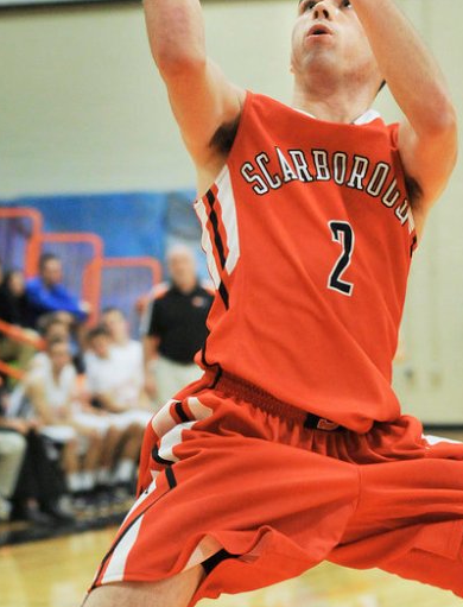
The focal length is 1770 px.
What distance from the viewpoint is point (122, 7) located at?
62.2ft

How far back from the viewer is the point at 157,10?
3.21 metres

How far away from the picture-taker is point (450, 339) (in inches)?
717

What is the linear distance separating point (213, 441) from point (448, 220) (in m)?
15.2

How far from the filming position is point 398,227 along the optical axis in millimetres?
3460

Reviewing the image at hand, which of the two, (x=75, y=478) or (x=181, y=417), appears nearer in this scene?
(x=181, y=417)

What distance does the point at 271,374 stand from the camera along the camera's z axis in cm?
330

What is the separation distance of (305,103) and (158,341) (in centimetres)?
894

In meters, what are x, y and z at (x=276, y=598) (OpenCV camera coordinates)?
(0.22, 1.45, 8.77)

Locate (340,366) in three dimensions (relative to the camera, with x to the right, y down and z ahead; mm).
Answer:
(203, 118, 3334)

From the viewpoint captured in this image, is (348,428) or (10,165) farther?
(10,165)

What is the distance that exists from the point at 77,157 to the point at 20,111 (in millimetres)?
861

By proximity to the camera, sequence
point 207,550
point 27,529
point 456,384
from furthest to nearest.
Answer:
point 456,384 → point 27,529 → point 207,550

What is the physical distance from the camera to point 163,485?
3.28 metres

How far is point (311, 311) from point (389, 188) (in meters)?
0.32

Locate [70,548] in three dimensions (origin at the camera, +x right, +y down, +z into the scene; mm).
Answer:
(-935, 1423, 10291)

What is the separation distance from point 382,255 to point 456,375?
14.9 m

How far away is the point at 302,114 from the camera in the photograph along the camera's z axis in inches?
136

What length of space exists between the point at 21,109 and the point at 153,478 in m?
16.3

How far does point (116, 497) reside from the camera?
486 inches

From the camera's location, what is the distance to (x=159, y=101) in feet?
61.9

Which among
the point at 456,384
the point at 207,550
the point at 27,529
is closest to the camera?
the point at 207,550

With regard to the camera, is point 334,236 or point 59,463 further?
point 59,463
